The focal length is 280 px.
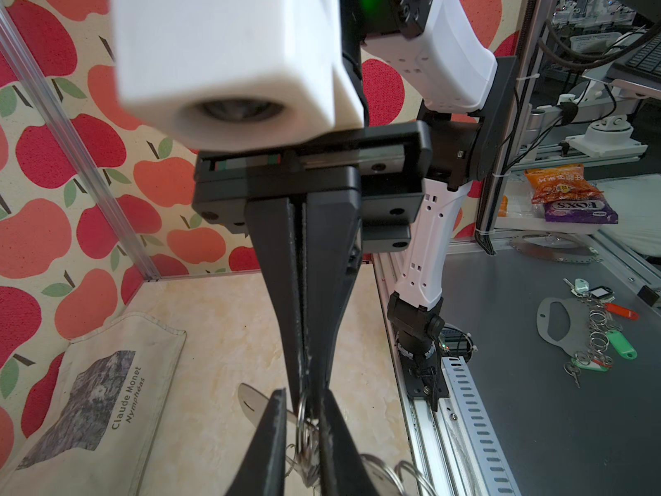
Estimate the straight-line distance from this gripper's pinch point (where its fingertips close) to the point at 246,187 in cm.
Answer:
7.9

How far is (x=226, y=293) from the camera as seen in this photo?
0.749 m

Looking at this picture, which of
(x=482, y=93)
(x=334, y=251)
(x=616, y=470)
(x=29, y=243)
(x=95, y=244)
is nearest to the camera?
(x=334, y=251)

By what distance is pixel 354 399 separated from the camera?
52.1 cm

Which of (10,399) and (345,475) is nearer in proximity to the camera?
(345,475)

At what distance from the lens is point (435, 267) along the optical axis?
1.465 feet

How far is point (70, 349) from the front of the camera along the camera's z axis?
58.4 cm

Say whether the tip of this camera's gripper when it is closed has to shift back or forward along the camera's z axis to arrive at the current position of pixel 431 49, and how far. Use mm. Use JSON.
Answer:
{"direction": "forward", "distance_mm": 118}

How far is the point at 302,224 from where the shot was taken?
113mm

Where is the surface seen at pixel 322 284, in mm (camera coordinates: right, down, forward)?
(-4, 13, 108)

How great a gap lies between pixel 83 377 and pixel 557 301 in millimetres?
997

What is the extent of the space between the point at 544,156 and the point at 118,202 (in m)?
1.480

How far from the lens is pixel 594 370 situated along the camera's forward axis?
534 mm

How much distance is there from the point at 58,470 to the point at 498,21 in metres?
1.019

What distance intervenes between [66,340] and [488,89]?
92.1 centimetres

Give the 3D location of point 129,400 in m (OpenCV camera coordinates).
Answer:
(-0.368, 0.260, 0.472)

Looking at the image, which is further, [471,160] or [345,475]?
[471,160]

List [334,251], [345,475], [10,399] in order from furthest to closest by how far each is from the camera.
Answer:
1. [10,399]
2. [334,251]
3. [345,475]

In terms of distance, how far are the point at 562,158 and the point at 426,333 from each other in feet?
3.369

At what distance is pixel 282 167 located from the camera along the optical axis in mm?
115

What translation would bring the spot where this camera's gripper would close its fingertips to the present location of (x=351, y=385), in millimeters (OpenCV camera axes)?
(47, 195, 446)

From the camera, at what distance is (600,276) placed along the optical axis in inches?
27.19

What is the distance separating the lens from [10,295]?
1.630 feet

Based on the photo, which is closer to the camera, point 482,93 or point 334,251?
point 334,251

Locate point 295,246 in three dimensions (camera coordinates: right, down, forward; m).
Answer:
(-0.015, -0.001, 0.111)

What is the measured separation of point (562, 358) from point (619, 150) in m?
0.873

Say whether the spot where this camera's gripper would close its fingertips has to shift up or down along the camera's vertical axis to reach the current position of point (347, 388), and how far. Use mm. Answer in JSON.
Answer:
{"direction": "down", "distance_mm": 199}
